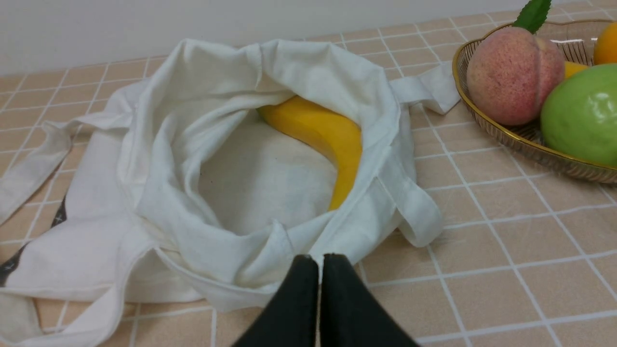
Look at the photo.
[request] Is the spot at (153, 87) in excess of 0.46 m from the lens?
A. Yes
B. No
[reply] B
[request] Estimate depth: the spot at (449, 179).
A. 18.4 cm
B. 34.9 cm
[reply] B
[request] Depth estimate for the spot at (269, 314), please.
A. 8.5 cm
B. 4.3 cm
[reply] A
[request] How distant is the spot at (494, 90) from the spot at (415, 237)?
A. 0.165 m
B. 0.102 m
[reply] A
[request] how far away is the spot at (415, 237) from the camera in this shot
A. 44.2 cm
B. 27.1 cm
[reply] B
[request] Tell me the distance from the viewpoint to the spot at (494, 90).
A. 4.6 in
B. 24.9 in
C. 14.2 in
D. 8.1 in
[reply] C
